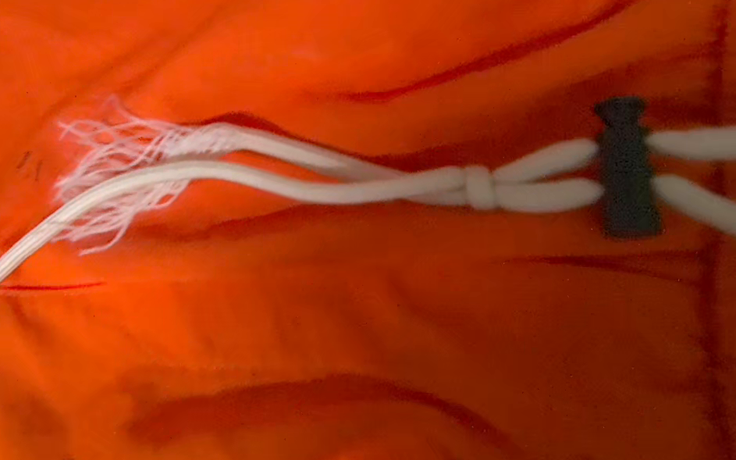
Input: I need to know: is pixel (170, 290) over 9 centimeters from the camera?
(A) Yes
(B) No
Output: A
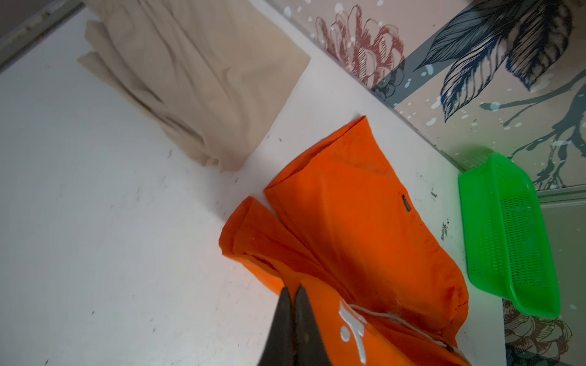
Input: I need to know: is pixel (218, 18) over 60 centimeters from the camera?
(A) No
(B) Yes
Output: A
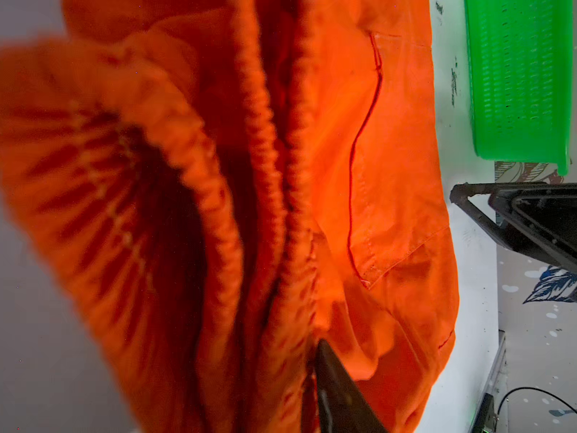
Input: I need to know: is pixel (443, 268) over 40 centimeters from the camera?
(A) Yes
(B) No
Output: B
